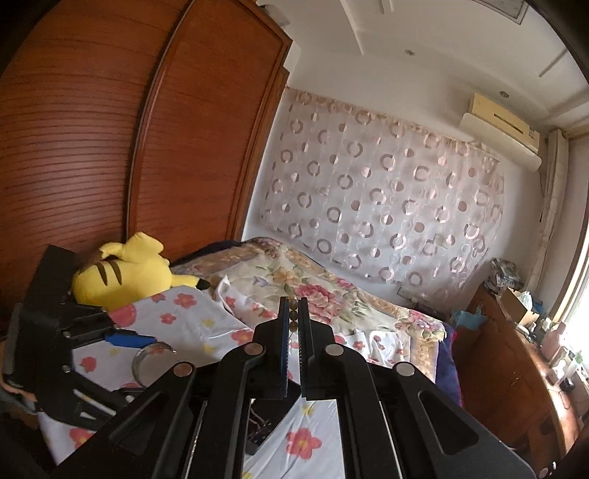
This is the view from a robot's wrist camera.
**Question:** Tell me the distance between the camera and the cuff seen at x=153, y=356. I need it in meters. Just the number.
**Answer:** 0.19

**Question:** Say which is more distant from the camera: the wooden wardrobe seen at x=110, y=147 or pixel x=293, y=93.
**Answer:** pixel x=293, y=93

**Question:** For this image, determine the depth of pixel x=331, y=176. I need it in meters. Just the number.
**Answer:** 2.01

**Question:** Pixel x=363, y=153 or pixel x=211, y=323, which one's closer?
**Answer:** pixel x=211, y=323

